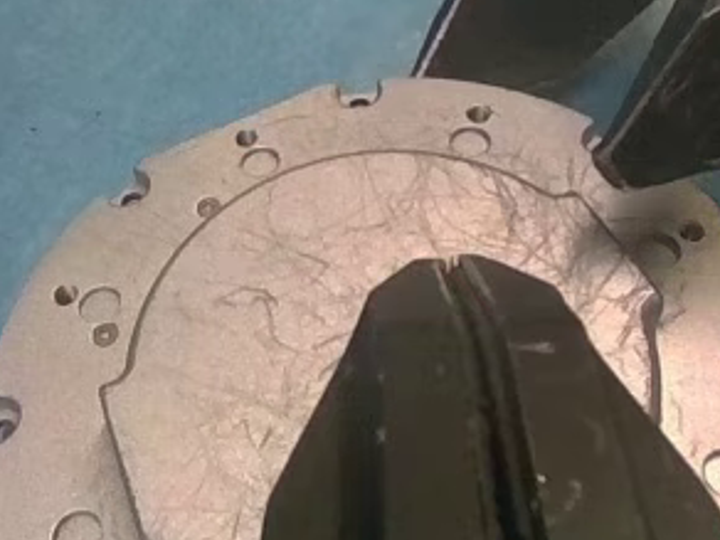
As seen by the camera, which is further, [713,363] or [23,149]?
[23,149]

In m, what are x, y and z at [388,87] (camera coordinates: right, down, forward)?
(0.004, -0.025, 0.132)

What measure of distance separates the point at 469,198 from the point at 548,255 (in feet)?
0.042

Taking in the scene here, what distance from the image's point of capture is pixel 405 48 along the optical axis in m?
0.194

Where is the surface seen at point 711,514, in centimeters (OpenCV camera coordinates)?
(2.3, 1.6, 6.6)

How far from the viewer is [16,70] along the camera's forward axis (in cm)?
20.3

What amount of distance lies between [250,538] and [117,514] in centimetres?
1.5

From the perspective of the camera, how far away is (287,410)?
0.346ft

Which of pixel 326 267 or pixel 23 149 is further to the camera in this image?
pixel 23 149

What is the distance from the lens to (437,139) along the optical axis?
5.01 inches

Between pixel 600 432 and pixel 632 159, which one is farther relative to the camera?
pixel 632 159

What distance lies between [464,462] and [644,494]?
12 mm

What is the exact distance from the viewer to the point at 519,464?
0.219ft

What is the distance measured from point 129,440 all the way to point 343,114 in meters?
0.052

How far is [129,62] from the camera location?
20.0 centimetres

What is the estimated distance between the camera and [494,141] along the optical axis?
127 mm

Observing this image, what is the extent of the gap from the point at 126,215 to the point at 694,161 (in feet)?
0.227

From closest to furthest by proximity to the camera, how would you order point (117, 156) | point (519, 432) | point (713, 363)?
point (519, 432) → point (713, 363) → point (117, 156)

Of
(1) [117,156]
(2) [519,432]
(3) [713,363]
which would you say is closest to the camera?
(2) [519,432]

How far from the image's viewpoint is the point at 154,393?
10.8 cm

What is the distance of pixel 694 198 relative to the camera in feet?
0.394

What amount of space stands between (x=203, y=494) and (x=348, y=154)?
4.9 cm

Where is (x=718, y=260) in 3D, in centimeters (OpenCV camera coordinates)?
(4.2, -0.1, 11.4)
